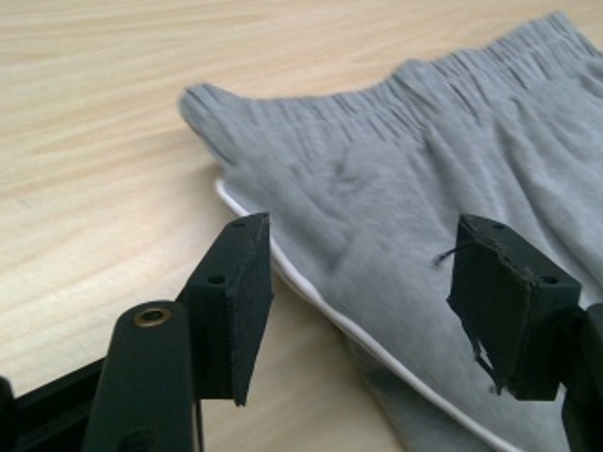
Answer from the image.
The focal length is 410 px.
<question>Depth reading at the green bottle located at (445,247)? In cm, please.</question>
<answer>Green bottle not found</answer>
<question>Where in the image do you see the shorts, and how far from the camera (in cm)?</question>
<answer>(496,170), 20.4 centimetres</answer>
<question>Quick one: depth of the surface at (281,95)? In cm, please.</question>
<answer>About 23.0 centimetres</answer>
